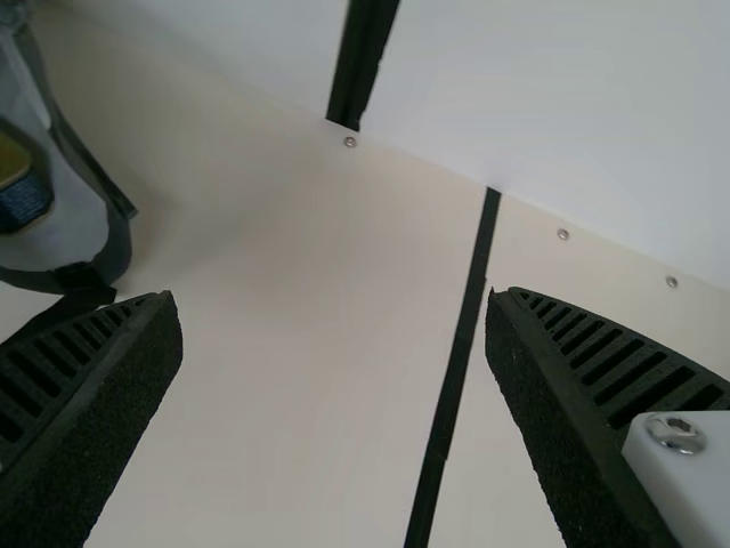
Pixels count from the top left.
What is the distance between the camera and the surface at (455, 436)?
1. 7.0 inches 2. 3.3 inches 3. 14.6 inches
3. 14.6 inches
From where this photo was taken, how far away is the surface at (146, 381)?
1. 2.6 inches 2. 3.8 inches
2. 3.8 inches
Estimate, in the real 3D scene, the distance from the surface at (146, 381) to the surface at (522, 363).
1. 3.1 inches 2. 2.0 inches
1. 3.1 inches
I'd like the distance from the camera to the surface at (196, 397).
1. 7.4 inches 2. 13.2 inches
2. 13.2 inches
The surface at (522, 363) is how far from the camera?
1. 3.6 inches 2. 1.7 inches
1. 3.6 inches
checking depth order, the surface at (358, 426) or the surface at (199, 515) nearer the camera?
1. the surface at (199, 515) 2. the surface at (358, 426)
1. the surface at (199, 515)
